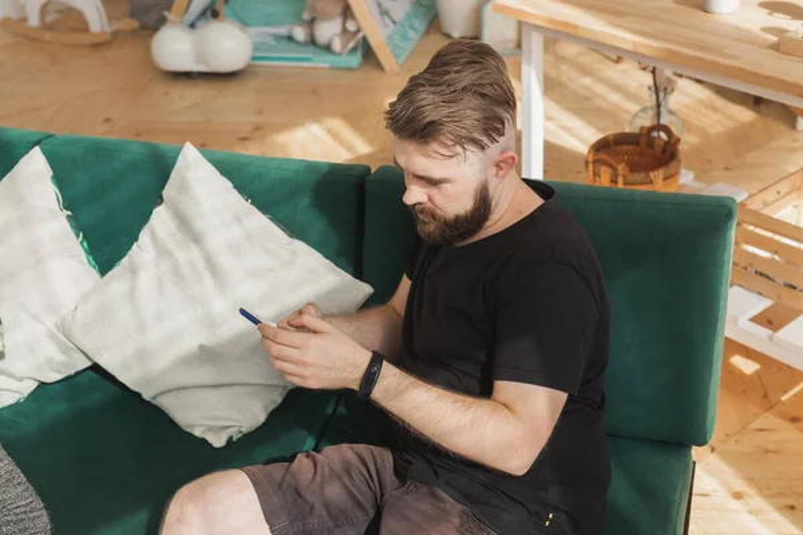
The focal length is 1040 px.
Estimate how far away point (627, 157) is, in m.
3.033
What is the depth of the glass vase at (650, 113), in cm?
333.6
